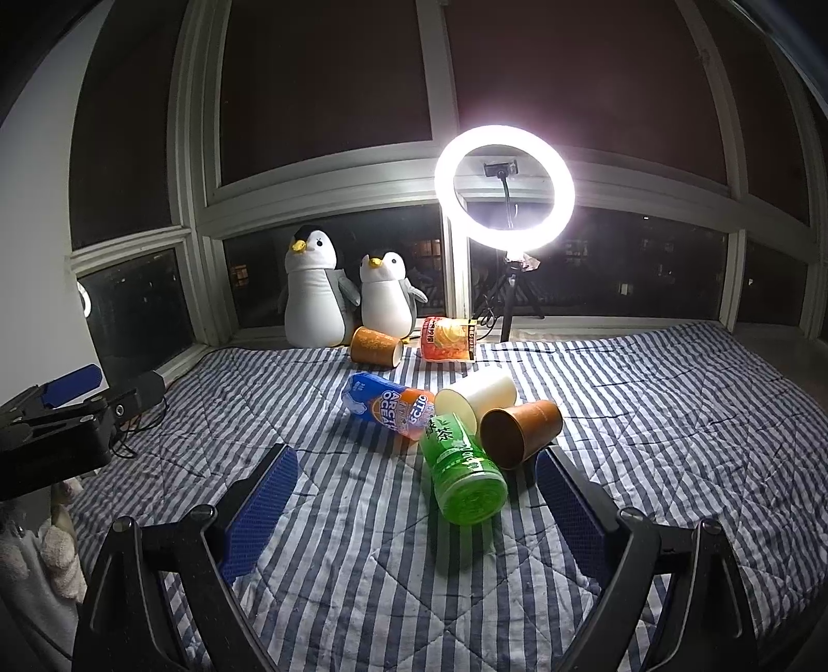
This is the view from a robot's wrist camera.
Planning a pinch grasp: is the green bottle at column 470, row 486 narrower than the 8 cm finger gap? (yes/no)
Yes.
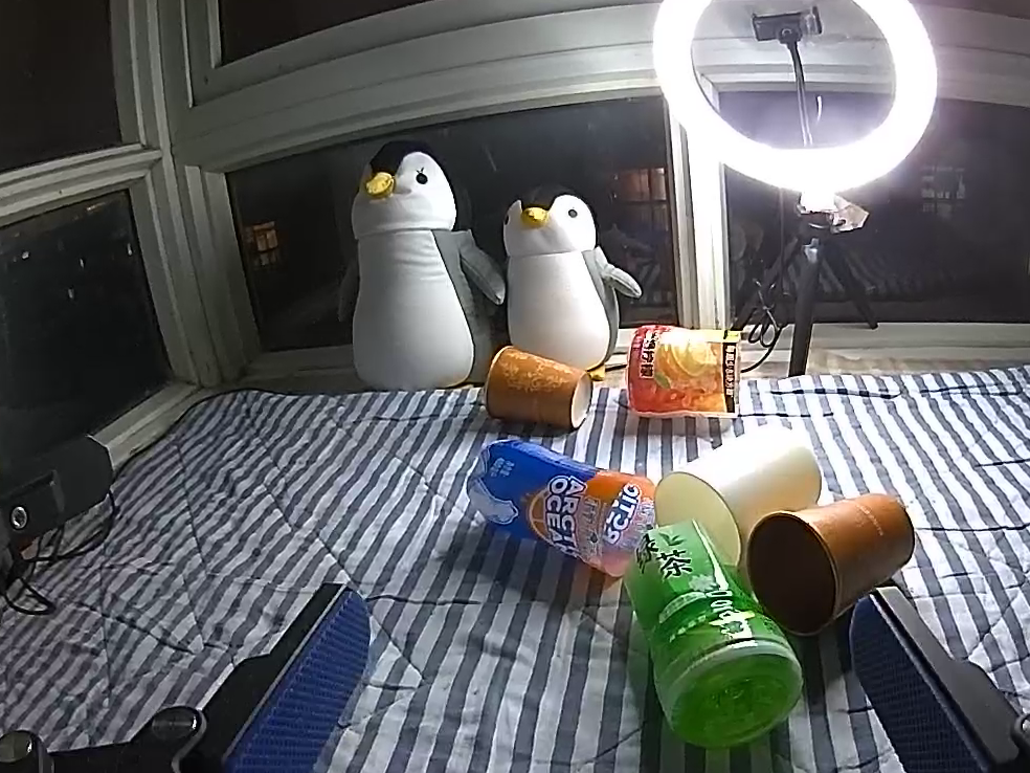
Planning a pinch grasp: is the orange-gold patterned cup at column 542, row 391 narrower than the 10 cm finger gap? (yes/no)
Yes.
